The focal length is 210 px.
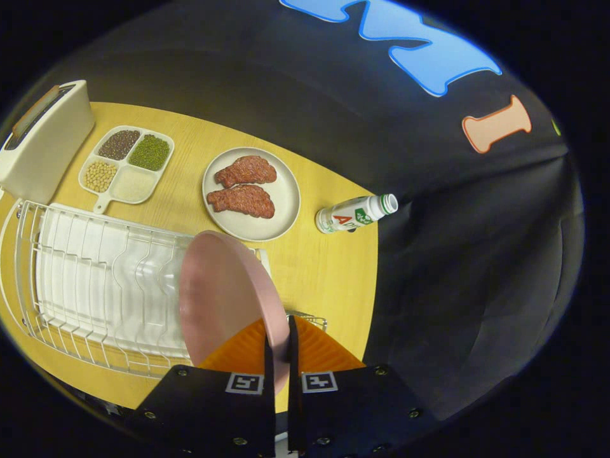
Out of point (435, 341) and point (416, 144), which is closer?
point (416, 144)

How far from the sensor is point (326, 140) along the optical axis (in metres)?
0.479

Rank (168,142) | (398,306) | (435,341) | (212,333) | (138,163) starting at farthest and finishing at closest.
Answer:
(398,306) → (435,341) → (168,142) → (138,163) → (212,333)

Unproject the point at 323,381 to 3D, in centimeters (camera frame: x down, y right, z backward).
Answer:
(6.8, 0.9, -6.0)

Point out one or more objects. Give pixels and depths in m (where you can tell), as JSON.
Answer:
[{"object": "bottle", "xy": [356, 214], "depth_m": 0.393}, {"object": "pink plate", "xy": [225, 299]}, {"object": "divided tray", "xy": [126, 165], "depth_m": 0.243}, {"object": "toaster", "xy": [44, 139]}, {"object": "yellow table", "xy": [328, 267], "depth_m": 0.487}, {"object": "white dish rack", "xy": [93, 280]}]

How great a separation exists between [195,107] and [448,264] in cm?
99.8

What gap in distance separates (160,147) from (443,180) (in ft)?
2.644

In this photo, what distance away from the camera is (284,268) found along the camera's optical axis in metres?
0.411

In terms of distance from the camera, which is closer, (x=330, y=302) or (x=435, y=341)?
(x=330, y=302)

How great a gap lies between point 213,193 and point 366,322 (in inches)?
21.66

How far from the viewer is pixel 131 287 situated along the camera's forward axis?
22.1 cm

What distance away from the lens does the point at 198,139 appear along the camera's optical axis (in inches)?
13.95

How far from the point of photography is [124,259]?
22.4 centimetres

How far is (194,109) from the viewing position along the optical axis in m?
0.342

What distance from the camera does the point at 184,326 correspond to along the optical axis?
212 millimetres

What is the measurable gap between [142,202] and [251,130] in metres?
0.315

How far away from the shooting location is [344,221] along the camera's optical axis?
1.377ft

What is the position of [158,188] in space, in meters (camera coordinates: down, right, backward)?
(-0.084, -0.249, -0.289)
